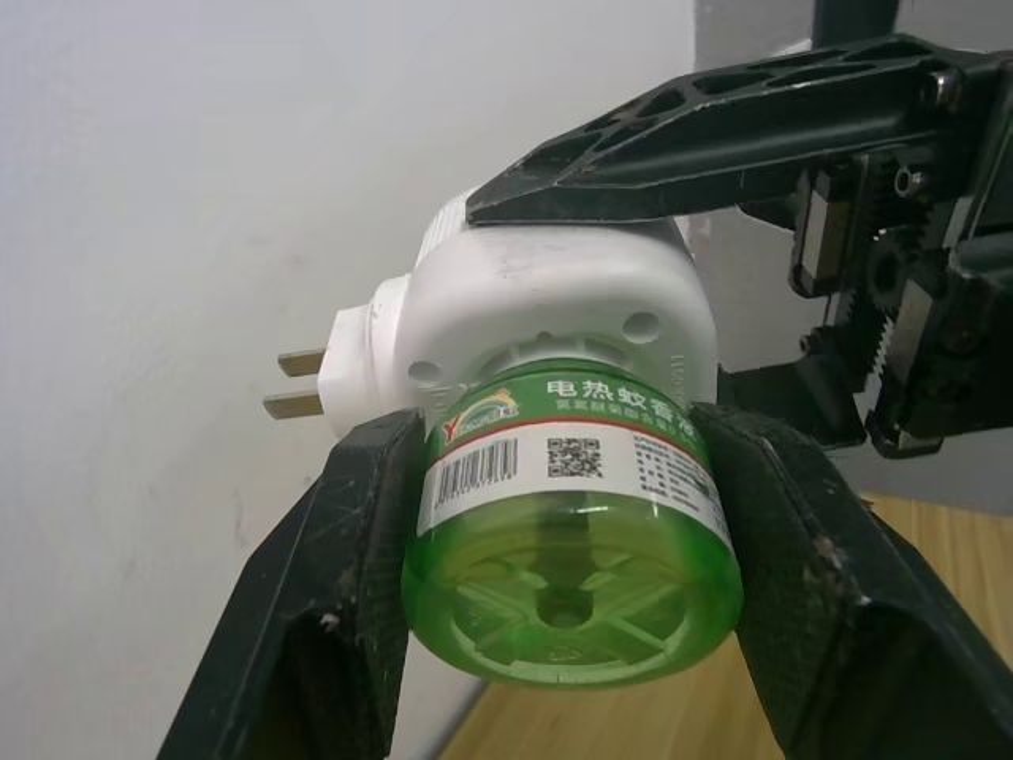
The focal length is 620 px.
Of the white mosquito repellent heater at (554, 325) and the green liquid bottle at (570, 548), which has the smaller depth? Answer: The green liquid bottle.
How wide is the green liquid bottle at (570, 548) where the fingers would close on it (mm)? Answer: 37 mm.
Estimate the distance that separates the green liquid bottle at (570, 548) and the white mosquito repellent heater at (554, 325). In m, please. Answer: 0.035 m.
